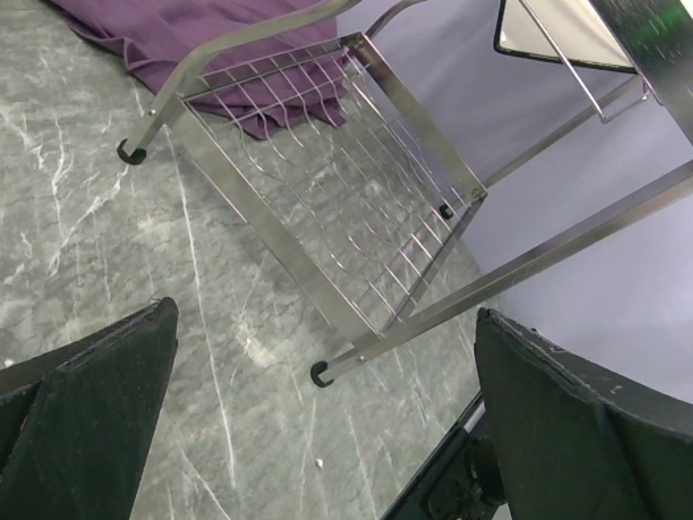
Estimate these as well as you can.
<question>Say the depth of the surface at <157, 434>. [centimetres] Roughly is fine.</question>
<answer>I'd estimate 36 cm.</answer>
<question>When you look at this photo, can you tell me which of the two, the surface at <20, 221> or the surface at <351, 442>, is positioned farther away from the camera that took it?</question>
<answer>My answer is the surface at <351, 442>.</answer>
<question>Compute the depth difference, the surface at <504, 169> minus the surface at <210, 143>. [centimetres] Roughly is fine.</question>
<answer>29 cm.</answer>
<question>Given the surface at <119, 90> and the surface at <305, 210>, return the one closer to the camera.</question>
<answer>The surface at <119, 90> is closest.</answer>
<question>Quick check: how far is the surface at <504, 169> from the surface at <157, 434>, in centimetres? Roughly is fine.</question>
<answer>Around 55 cm.</answer>
